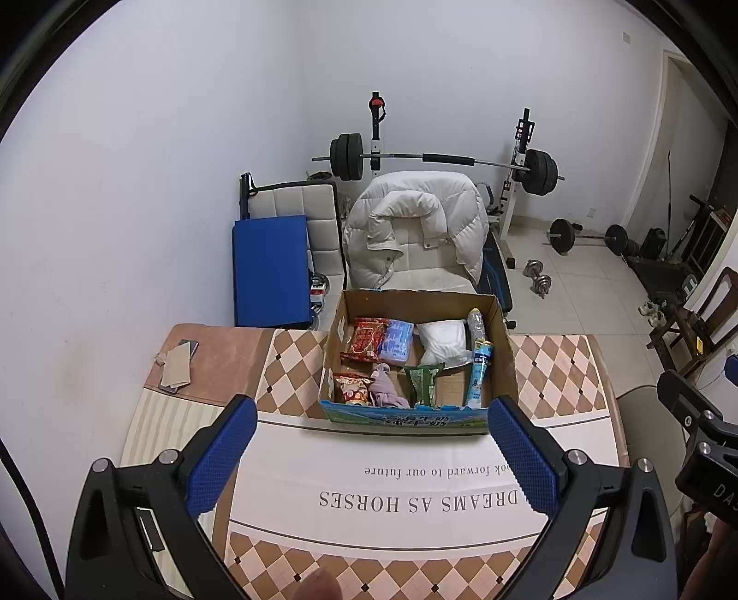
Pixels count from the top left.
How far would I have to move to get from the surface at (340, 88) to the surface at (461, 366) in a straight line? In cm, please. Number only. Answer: 185.5
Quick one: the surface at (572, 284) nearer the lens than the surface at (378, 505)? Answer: Nope.
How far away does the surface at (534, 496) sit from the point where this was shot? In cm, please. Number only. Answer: 6.5
